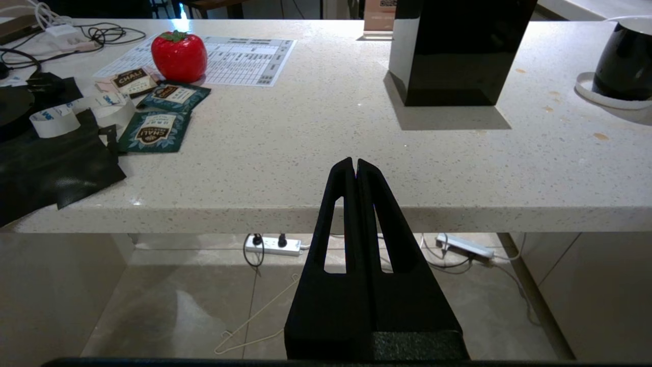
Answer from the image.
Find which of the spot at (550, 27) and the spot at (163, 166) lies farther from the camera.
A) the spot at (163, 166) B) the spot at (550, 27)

B

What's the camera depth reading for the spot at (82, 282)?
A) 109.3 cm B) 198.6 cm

A

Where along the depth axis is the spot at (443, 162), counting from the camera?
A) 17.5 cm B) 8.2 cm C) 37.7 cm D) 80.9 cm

C

